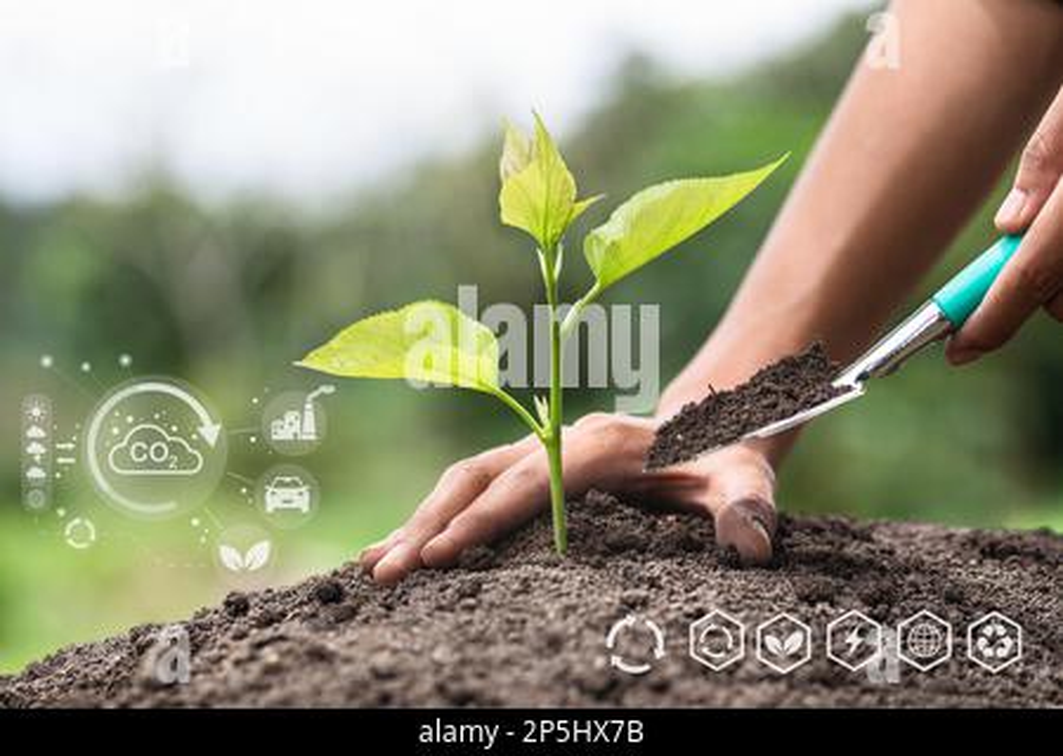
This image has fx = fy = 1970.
est. distance the green leaf at 414,348 to the green seedling at 546,220: 7 cm.
direct distance point 376,348–point 511,539: 10 cm.
the green seedling z distance from camera: 70 cm.
distance camera to the green leaf at 414,348: 69 cm.
true distance point 903,20 to point 145,570: 38 cm.
